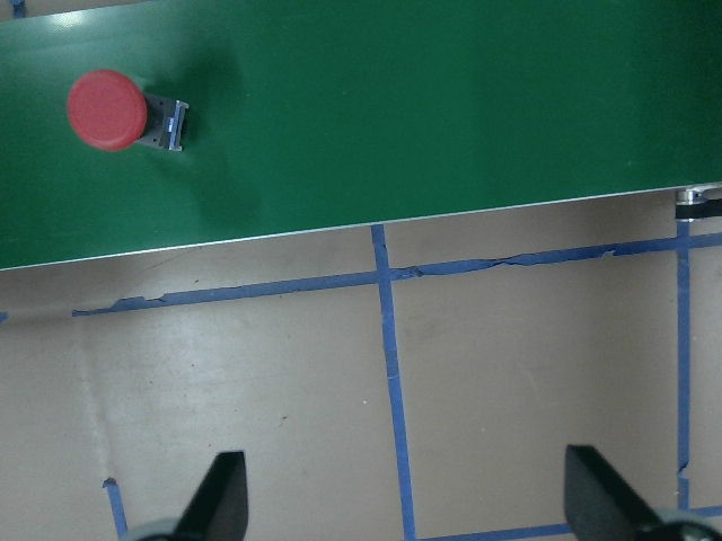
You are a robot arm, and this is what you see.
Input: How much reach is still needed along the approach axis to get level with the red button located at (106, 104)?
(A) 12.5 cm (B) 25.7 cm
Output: A
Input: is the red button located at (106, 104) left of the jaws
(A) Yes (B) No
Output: A
